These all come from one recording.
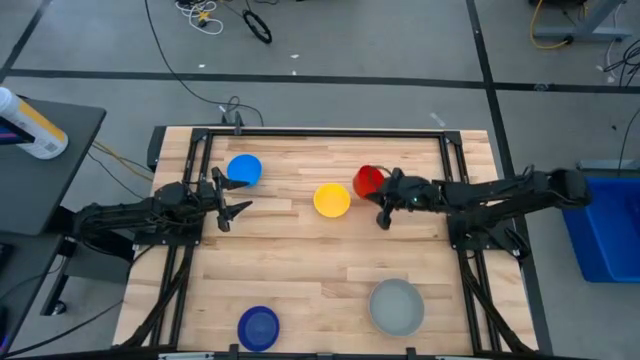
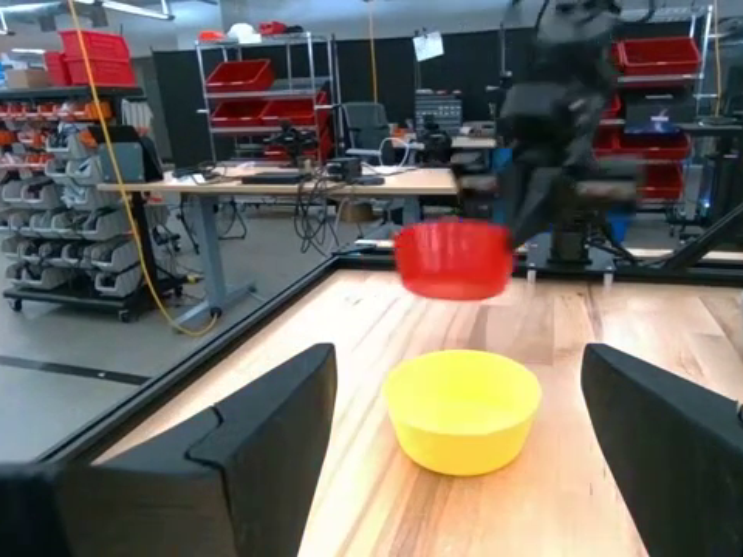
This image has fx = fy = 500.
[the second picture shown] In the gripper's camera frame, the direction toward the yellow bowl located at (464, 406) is down.
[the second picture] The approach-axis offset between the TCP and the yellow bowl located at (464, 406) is 25.2 centimetres.
